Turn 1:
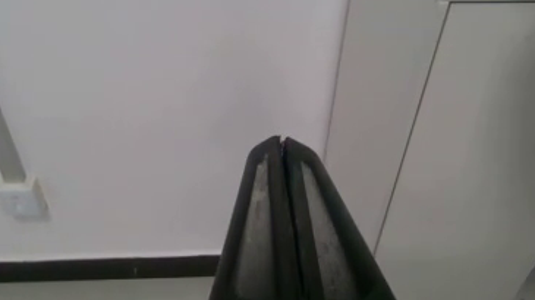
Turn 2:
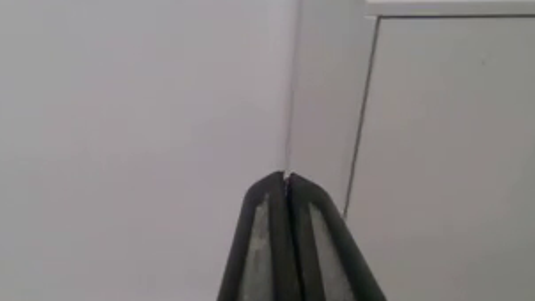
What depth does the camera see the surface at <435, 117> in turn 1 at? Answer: approx. 18.9 in
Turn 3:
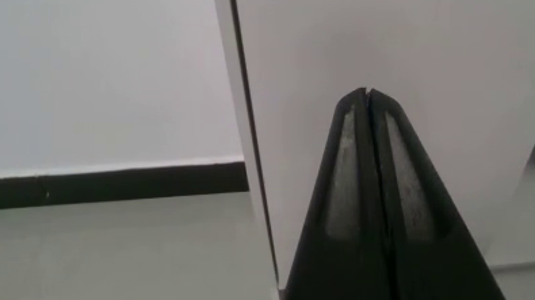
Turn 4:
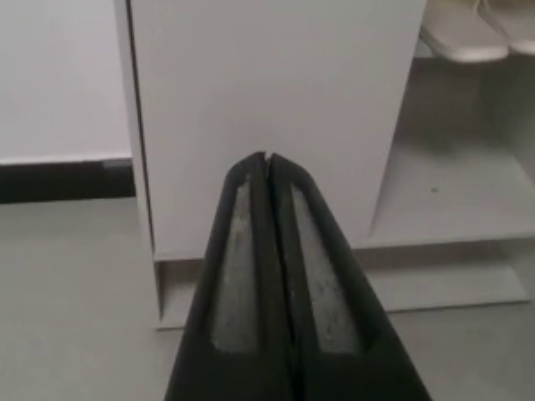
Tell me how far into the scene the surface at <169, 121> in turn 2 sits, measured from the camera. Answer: approx. 29.9 in
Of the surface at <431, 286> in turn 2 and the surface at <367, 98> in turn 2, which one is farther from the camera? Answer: the surface at <431, 286> in turn 2
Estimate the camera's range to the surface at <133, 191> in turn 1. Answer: approx. 35.1 in
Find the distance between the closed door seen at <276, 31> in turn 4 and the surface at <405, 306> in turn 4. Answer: approx. 17.6 in
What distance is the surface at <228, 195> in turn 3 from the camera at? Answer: approx. 30.9 in
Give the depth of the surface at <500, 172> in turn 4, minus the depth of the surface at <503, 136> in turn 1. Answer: 11.2 in
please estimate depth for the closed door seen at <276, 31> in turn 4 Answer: approx. 19.0 in
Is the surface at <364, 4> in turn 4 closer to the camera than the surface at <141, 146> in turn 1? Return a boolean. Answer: true
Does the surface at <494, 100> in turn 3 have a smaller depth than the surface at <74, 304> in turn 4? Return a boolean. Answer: true
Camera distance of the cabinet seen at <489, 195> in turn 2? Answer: approx. 20.1 in
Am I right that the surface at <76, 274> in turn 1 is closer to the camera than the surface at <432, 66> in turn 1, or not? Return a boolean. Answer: false
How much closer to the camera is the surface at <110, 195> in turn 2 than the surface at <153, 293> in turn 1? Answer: 7.7 in
